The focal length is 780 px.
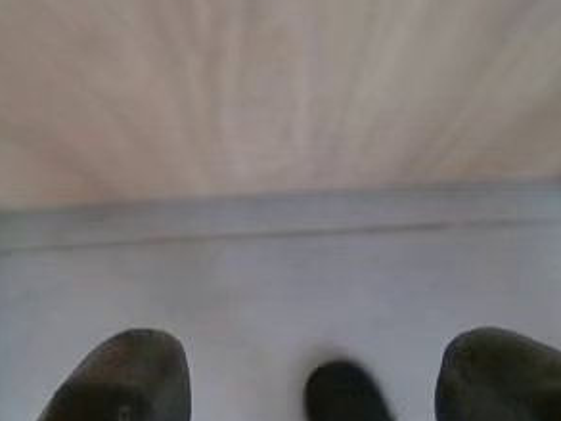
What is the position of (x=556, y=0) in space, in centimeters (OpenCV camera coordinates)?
(10.7, -8.0, 31.5)

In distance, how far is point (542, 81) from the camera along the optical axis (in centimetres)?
41.1

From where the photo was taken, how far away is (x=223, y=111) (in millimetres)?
427

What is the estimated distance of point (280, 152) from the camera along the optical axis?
51.9cm

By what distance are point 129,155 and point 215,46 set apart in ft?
0.610

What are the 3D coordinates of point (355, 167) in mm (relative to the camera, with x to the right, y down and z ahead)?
(54, -30, 578)

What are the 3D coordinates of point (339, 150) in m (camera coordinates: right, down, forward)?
(0.039, -0.039, 0.522)

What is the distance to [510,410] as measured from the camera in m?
0.078

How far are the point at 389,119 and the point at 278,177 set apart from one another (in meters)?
0.152

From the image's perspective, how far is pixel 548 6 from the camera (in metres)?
0.321

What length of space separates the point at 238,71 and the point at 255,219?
1.026 ft

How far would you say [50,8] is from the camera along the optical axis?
0.963 feet

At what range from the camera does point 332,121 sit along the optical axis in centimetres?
45.6

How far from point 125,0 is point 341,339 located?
0.430m

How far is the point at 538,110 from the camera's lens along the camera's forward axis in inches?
18.11

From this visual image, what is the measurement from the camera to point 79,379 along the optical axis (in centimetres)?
7.7
